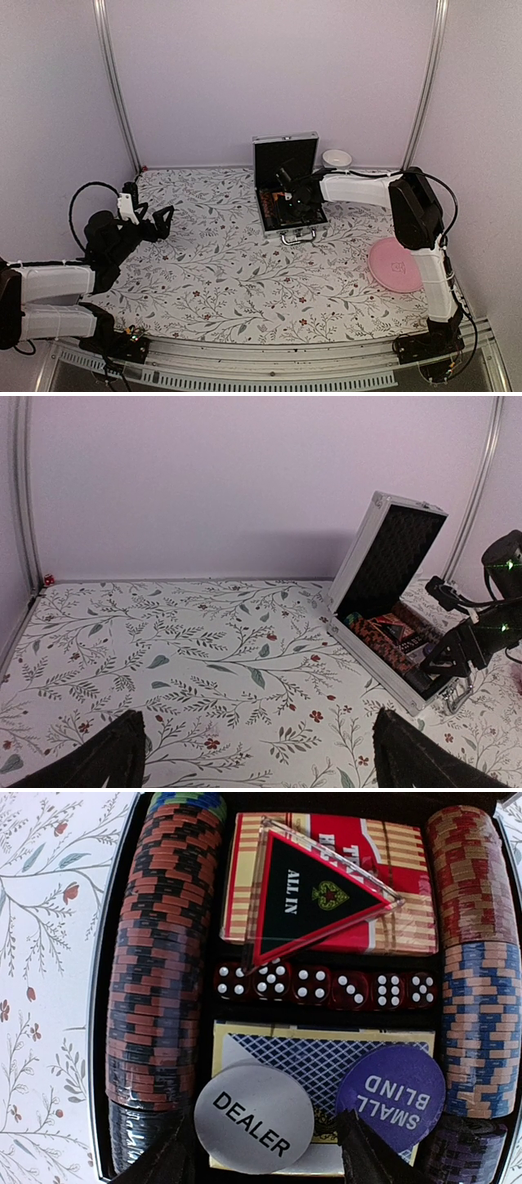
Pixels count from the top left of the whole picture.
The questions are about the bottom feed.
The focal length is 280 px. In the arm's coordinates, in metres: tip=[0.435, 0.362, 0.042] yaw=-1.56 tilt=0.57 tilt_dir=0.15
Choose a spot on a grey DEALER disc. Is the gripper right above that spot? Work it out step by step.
Grey DEALER disc: at (253, 1119)
Spot straight below the gripper: (266, 1127)
Offset right in the picture ≈ -0.004 m
Offset up in the picture ≈ 0.004 m
Picture right, in the arm's axes = (cos(yaw), sin(yaw)) = (cos(-1.56), sin(-1.56)) = (0.011, -1.000)
Picture up, in the arm's axes = (-sin(yaw), cos(yaw)) = (1.000, 0.011)
Move = offset right × picture right + offset up × picture up = -0.004 × (0.011, -1.000) + 0.004 × (1.000, 0.011) = (0.004, 0.004) m
Goal = tip + move = (0.435, 0.362) + (0.004, 0.004) = (0.439, 0.366) m
Length of the move = √(0.004² + 0.004²) = 0.006 m
Lined up (within 0.02 m)? 0.006 < 0.02, so yes
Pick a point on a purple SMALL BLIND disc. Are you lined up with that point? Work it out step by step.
Purple SMALL BLIND disc: at (392, 1094)
Spot straight below the gripper: (266, 1127)
Offset right in the picture ≈ 0.048 m
Offset up in the picture ≈ 0.010 m
Picture right, in the arm's axes = (cos(yaw), sin(yaw)) = (cos(-1.56), sin(-1.56)) = (0.011, -1.000)
Picture up, in the arm's axes = (-sin(yaw), cos(yaw)) = (1.000, 0.011)
Move = offset right × picture right + offset up × picture up = 0.048 × (0.011, -1.000) + 0.010 × (1.000, 0.011) = (0.011, -0.048) m
Goal = tip + move = (0.435, 0.362) + (0.011, -0.048) = (0.446, 0.314) m
Length of the move = √(0.011² + (-0.048)²) = 0.049 m
Lined up (within 0.02 m)? 0.049 ≥ 0.02, so no
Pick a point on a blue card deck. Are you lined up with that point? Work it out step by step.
Blue card deck: at (318, 1045)
Spot straight below the gripper: (266, 1127)
Offset right in the picture ≈ 0.020 m
Offset up in the picture ≈ 0.031 m
Picture right, in the arm's axes = (cos(yaw), sin(yaw)) = (cos(-1.56), sin(-1.56)) = (0.011, -1.000)
Picture up, in the arm's axes = (-sin(yaw), cos(yaw)) = (1.000, 0.011)
Move = offset right × picture right + offset up × picture up = 0.020 × (0.011, -1.000) + 0.031 × (1.000, 0.011) = (0.031, -0.020) m
Goal = tip + move = (0.435, 0.362) + (0.031, -0.020) = (0.466, 0.342) m
Length of the move = √(0.031² + (-0.020)²) = 0.037 m
Lined up (within 0.02 m)? 0.037 ≥ 0.02, so no
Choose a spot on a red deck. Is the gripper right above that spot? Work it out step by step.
Red deck: at (408, 914)
Spot straight below the gripper: (266, 1127)
Offset right in the picture ≈ 0.062 m
Offset up in the picture ≈ 0.081 m
Picture right, in the arm's axes = (cos(yaw), sin(yaw)) = (cos(-1.56), sin(-1.56)) = (0.011, -1.000)
Picture up, in the arm's axes = (-sin(yaw), cos(yaw)) = (1.000, 0.011)
Move = offset right × picture right + offset up × picture up = 0.062 × (0.011, -1.000) + 0.081 × (1.000, 0.011) = (0.082, -0.061) m
Goal = tip + move = (0.435, 0.362) + (0.082, -0.061) = (0.517, 0.301) m
Length of the move = √(0.082² + (-0.061)²) = 0.102 m
Lined up (within 0.02 m)? 0.102 ≥ 0.02, so no
